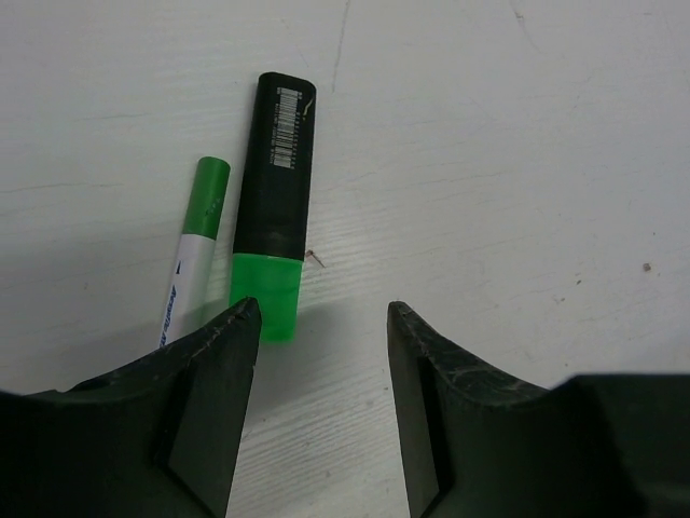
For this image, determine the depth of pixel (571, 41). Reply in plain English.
Around 23.8 centimeters.
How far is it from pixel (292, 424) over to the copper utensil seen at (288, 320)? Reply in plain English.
I don't see a copper utensil.
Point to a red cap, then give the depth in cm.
No red cap in view, so I can't say.
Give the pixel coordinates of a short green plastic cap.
(266, 297)
